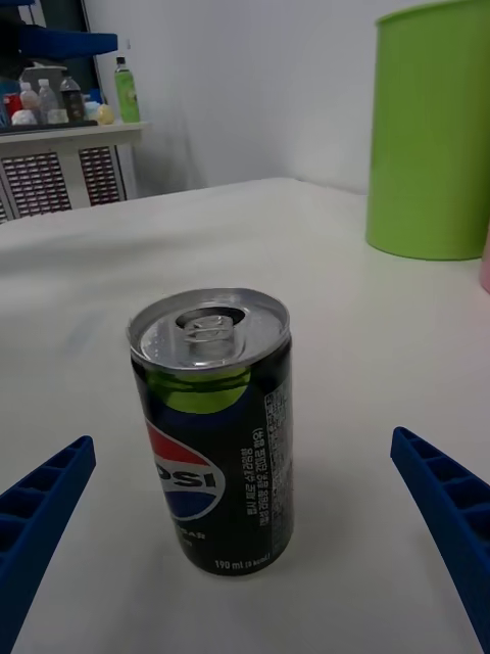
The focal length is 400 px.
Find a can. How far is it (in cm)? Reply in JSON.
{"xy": [214, 389], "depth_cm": 11.0}
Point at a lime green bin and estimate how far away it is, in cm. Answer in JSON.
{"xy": [431, 150], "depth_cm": 37.4}
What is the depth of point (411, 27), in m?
0.34
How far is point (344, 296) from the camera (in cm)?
36.3
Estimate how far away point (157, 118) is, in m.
1.76
